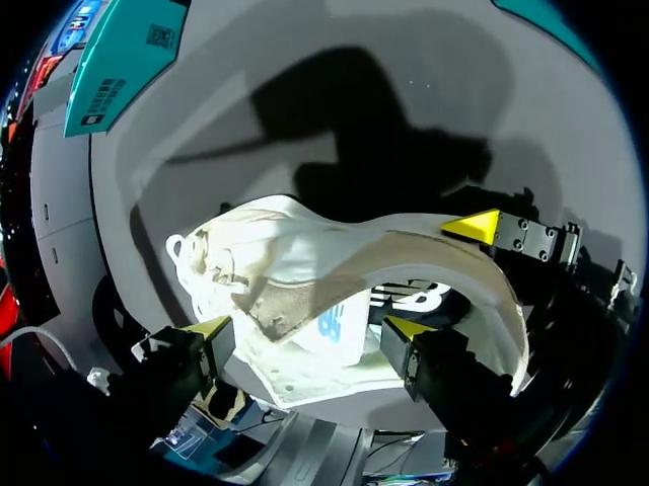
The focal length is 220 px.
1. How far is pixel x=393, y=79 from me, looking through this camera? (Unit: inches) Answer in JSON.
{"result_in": 4.7}
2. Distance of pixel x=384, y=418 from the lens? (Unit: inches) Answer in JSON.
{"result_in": 9.6}
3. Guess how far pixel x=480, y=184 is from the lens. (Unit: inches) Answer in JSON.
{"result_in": 4.9}
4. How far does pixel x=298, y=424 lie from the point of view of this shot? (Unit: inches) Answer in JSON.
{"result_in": 21.0}
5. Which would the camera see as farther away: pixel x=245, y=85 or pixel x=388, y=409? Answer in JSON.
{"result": "pixel x=388, y=409"}
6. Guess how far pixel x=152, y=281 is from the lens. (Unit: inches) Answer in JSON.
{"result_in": 13.5}
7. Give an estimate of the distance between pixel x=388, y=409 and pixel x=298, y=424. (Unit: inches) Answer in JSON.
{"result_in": 20.0}
